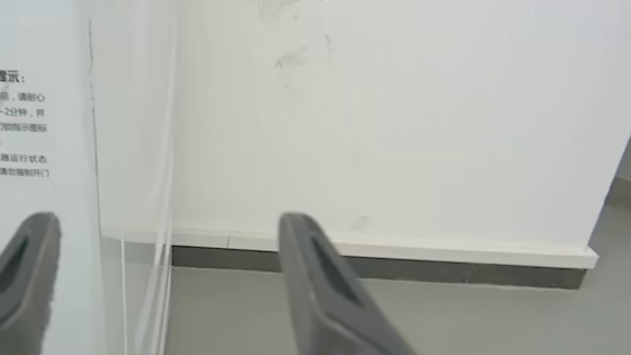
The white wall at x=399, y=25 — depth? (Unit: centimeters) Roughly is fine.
Roughly 84 cm from the viewpoint.

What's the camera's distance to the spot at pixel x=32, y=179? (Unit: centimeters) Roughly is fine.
The spot at pixel x=32, y=179 sits about 22 cm away.

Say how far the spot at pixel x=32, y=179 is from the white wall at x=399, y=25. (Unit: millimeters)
The distance is about 694 mm.

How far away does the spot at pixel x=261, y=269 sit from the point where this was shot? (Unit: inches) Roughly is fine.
40 in or so.

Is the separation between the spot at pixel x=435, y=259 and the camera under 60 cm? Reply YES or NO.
NO

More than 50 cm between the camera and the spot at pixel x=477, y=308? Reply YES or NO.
YES

